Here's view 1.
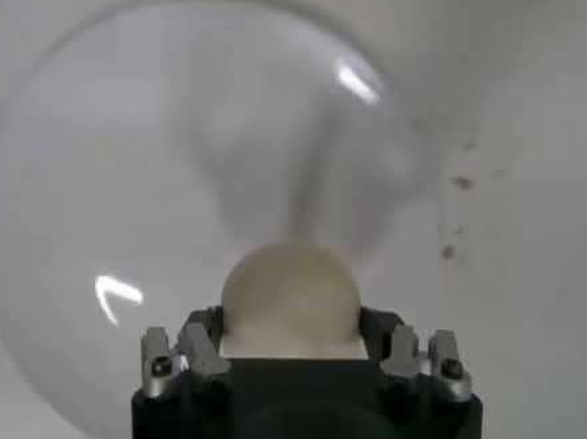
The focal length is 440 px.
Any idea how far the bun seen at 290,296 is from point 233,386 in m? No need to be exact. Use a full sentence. Taking depth into account, the bun seen at 290,296 and point 233,386 are 0.08 m apart.
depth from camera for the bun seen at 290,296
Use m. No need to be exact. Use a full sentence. The bun seen at 290,296 has a depth from the camera of 0.23 m.
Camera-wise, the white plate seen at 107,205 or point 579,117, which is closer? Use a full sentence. Between point 579,117 and the white plate seen at 107,205, the nearer to the camera turns out to be the white plate seen at 107,205.
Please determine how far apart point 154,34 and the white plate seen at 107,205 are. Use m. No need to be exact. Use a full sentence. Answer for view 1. Point 154,34 and the white plate seen at 107,205 are 0.13 m apart.
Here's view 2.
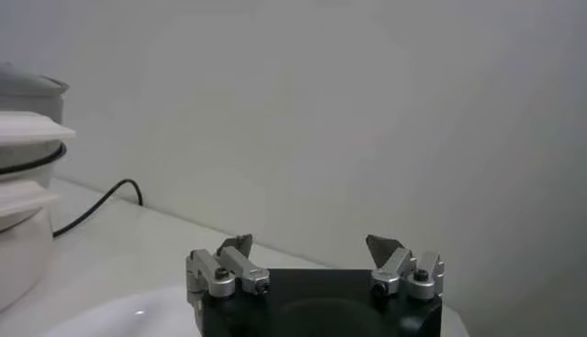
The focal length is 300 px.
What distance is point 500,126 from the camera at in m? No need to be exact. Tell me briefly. Point 500,126 sits 0.45 m from the camera.
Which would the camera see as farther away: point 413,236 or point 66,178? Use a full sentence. Between point 413,236 and point 66,178, the one lying at greater depth is point 66,178.
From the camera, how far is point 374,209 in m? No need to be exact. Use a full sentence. The estimated depth of point 374,209 from the camera is 0.51 m.
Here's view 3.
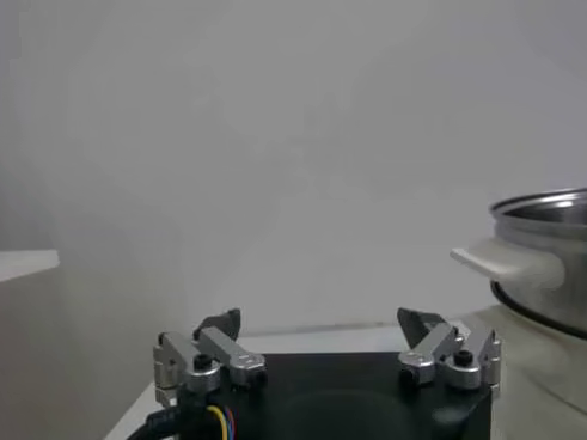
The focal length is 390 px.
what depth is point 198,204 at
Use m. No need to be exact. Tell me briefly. The depth of point 198,204 is 0.67 m.
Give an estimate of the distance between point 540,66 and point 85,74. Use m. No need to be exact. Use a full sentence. A string stretched from point 540,66 to point 85,74 would measure 0.73 m.
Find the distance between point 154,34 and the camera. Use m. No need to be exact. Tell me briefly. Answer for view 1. Measured from the camera, point 154,34 is 0.30 m away.
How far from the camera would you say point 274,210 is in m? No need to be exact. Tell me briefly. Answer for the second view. Point 274,210 sits 0.54 m from the camera.
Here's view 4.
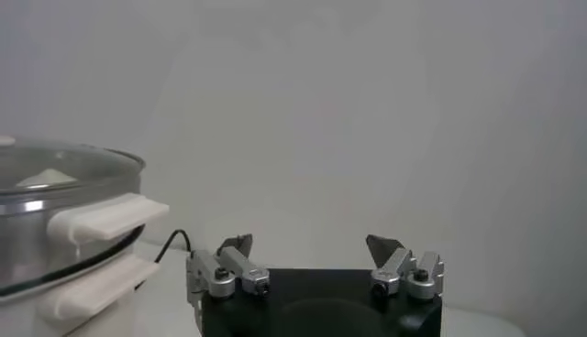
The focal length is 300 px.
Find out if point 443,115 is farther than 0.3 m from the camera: yes
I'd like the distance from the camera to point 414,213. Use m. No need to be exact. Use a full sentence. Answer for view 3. Seen from the camera, point 414,213 lies at a depth of 0.65 m.
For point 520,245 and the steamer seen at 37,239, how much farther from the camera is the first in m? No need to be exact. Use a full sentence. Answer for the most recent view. Point 520,245 is more remote from the camera than the steamer seen at 37,239 by 0.29 m.
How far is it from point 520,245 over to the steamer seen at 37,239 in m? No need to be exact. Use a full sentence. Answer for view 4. The real-world distance between point 520,245 and the steamer seen at 37,239 is approximately 0.62 m.
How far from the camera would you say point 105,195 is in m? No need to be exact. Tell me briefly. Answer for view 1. Along the camera's viewing axis, point 105,195 is 0.31 m out.
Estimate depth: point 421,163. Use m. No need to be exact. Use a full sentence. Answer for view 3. From where the picture was taken, point 421,163 is about 0.64 m away.
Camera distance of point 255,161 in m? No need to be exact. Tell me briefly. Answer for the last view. Point 255,161 sits 0.57 m from the camera.
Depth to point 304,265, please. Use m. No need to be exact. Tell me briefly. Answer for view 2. The image puts point 304,265 at a depth of 0.52 m.
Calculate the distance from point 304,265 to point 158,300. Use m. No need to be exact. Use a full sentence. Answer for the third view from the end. In the real scene, point 304,265 and point 158,300 are separated by 0.25 m, point to point.
